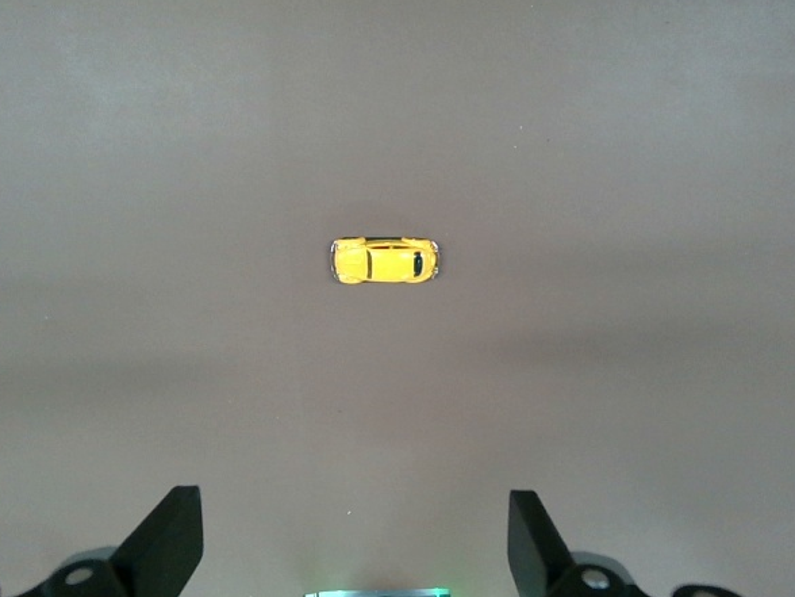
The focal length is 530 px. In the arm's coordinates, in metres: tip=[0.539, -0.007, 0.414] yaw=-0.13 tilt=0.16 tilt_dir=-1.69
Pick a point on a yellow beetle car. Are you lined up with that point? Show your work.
Yellow beetle car: pixel (388, 260)
Spot straight below the gripper: (378, 268)
Gap right in the picture ~ 0.010 m
Gap up in the picture ~ 0.007 m
Picture right, in the arm's axes = (cos(yaw), sin(yaw)) = (cos(-0.13), sin(-0.13)) = (0.992, -0.130)
Picture up, in the arm's axes = (-sin(yaw), cos(yaw)) = (0.130, 0.992)
Move = gap right * picture right + gap up * picture up = 0.010 * (0.992, -0.130) + 0.007 * (0.130, 0.992) = (0.011, 0.006) m
Goal = tip + move = (0.539, -0.007) + (0.011, 0.006) = (0.550, -0.001) m
Distance to move = sqrt(0.011**2 + 0.006**2) = 0.013 m
Lined up (within 0.02 m)? 0.013 < 0.02, so yes
